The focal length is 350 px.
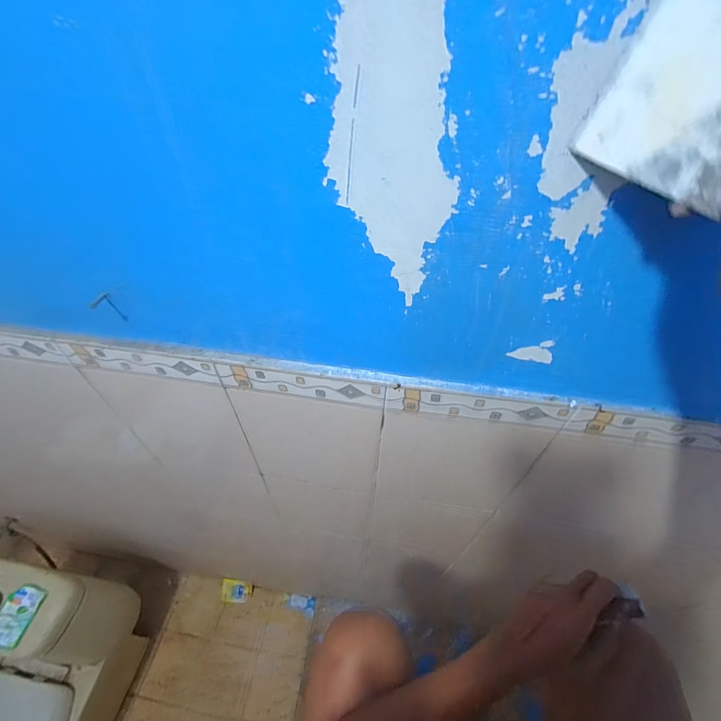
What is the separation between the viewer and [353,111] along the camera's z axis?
0.212m

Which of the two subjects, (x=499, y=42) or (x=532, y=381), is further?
(x=532, y=381)

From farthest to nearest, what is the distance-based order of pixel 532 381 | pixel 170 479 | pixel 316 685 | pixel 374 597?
pixel 170 479 → pixel 374 597 → pixel 316 685 → pixel 532 381

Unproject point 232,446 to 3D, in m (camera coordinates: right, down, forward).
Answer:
(-0.574, 0.387, 1.594)

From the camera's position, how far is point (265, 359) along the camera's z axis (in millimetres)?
397

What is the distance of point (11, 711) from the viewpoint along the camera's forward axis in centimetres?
94.0

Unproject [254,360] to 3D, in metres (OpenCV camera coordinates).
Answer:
(-0.118, 0.000, 0.395)

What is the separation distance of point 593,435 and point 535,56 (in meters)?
0.359

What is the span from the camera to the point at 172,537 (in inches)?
59.74

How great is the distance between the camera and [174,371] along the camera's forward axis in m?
0.426

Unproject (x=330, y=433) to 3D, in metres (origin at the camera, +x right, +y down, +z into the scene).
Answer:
(-0.145, 0.359, 1.740)

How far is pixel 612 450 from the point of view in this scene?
15.75 inches

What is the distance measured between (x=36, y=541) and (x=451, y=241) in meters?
1.733

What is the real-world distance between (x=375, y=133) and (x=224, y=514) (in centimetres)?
171.8

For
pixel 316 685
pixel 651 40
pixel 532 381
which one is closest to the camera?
pixel 651 40

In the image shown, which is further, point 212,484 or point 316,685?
point 212,484

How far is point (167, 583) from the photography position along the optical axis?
4.816 ft

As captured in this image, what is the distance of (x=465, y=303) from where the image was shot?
11.91 inches

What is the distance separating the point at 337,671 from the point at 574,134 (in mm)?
519

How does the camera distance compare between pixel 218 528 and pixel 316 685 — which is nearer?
pixel 316 685

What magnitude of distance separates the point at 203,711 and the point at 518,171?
1886 mm

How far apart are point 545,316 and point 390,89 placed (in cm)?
20.5

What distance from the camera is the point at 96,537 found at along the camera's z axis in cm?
139.8
